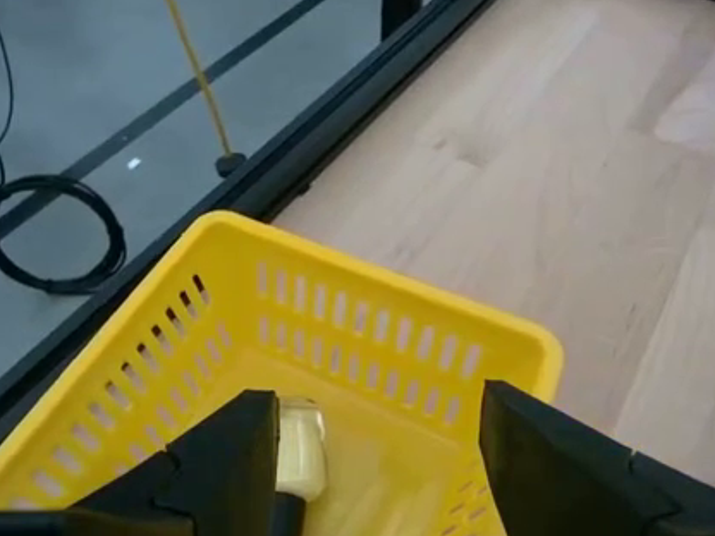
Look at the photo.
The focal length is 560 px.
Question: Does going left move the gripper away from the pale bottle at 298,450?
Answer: no

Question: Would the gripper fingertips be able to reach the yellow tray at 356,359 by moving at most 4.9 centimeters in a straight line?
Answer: no

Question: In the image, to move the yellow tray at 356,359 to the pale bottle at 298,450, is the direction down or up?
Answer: down

